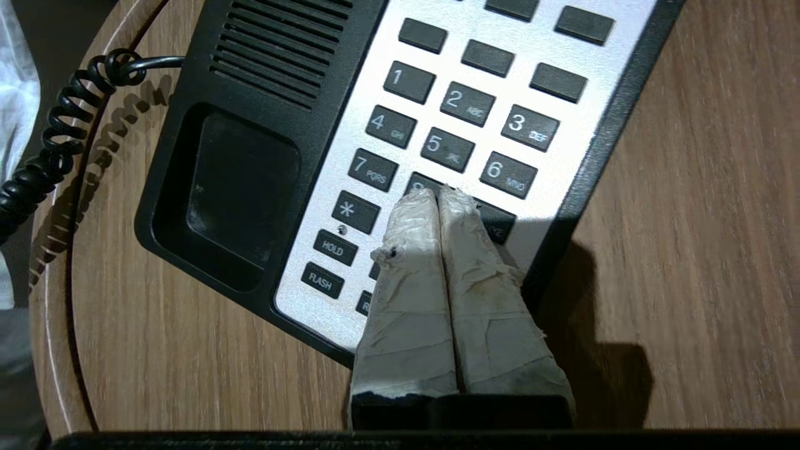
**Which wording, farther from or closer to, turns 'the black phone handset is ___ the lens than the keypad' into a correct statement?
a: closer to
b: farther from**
b

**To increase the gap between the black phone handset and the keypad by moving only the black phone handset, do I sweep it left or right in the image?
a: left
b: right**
a

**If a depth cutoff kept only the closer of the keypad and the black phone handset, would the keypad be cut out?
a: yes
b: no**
b

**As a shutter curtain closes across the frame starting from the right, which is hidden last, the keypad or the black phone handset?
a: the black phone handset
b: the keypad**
a

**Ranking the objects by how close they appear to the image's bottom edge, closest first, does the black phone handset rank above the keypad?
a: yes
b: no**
a

